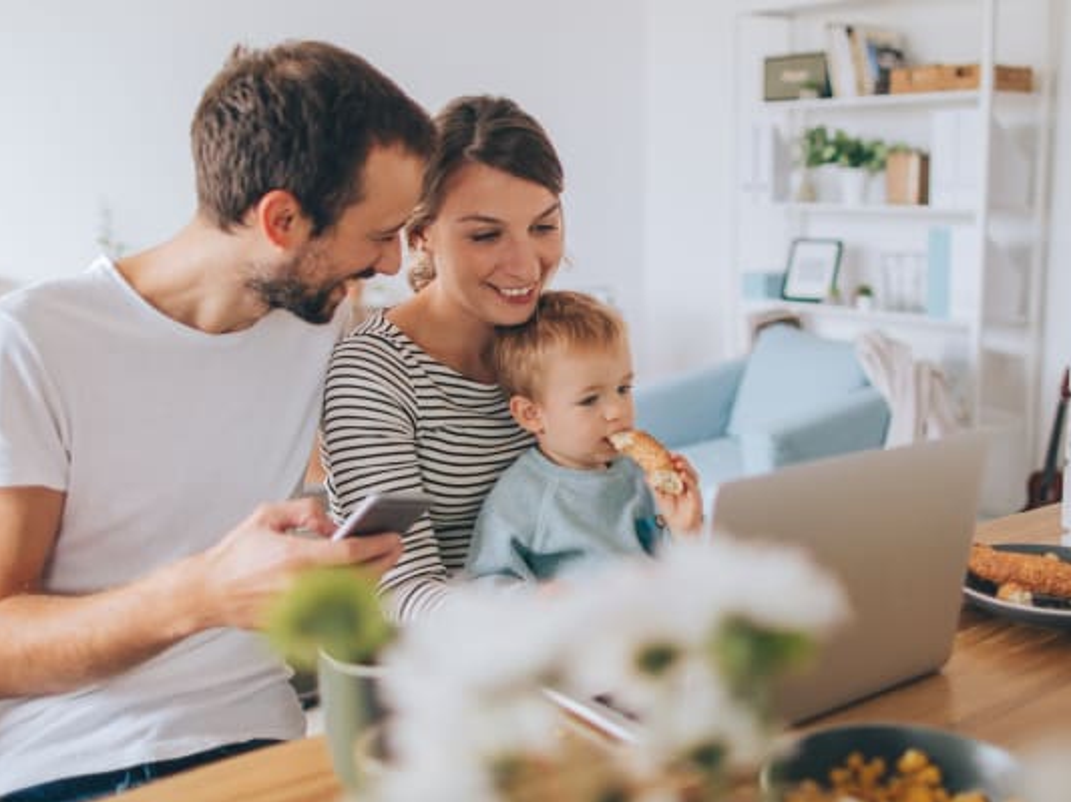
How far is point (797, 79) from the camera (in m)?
4.86
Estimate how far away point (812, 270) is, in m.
5.08
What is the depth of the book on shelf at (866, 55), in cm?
467.2
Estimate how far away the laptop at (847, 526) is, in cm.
97.8
